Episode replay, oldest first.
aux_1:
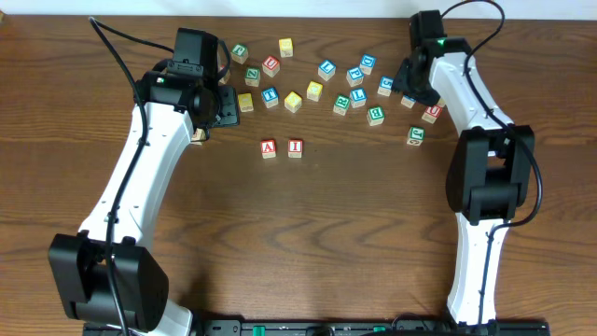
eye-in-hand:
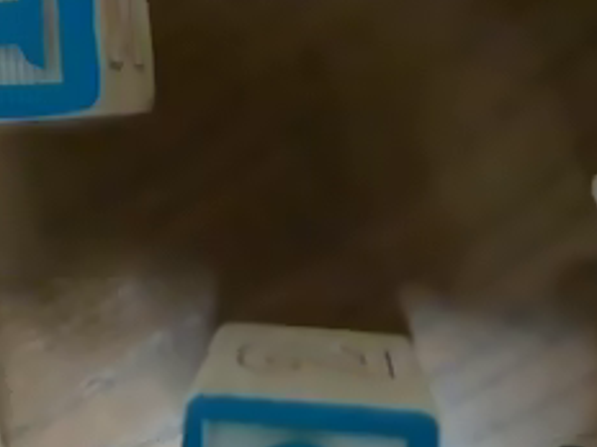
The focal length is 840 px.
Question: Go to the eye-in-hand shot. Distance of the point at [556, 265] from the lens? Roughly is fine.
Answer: 12 centimetres.

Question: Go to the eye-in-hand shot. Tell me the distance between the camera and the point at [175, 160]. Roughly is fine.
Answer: 12 centimetres.

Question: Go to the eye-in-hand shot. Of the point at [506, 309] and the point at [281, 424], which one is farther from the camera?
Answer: The point at [506, 309].

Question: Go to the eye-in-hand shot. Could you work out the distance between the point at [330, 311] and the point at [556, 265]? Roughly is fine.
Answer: 3 centimetres.

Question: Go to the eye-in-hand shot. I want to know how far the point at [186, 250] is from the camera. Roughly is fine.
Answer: 12 centimetres.

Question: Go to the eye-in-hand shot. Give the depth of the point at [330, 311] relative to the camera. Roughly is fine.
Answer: 12 centimetres.

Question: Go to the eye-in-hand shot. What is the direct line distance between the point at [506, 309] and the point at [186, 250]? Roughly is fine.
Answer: 5 centimetres.

